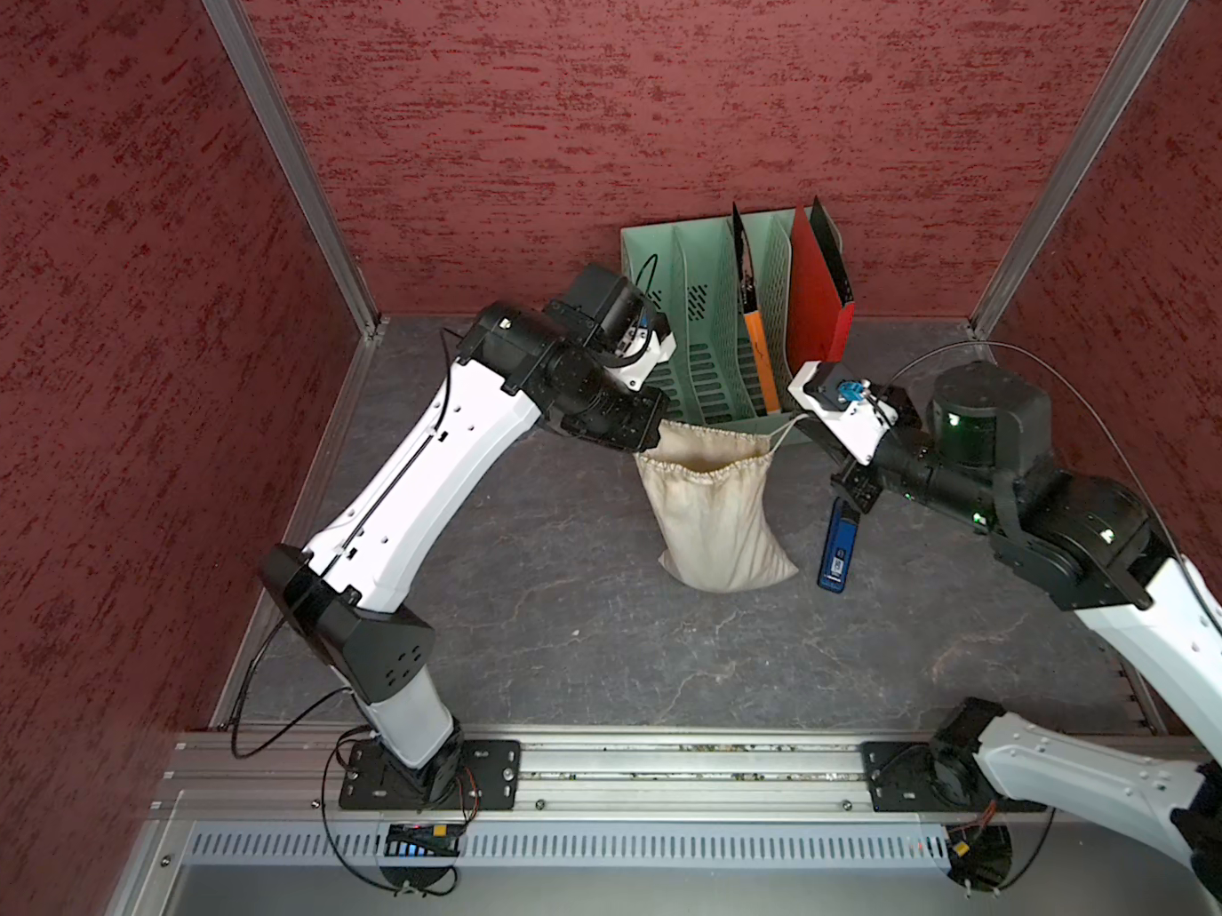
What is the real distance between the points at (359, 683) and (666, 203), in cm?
83.2
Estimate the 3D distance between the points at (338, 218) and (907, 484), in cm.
100.6
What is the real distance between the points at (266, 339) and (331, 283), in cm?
22.8
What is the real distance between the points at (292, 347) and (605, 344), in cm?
69.3
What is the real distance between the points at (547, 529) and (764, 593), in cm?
32.8
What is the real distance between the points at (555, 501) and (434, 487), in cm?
55.8
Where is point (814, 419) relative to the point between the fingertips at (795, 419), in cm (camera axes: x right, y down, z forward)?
1.1, -0.2, -2.9
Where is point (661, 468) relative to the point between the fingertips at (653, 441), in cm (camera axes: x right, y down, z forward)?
0.8, 2.4, -4.9
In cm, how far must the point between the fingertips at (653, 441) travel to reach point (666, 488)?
5.6
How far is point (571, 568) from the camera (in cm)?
92.1
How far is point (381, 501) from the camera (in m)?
0.442
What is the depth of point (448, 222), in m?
1.100
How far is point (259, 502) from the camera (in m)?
0.938
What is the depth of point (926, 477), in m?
0.501
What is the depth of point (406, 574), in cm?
45.1
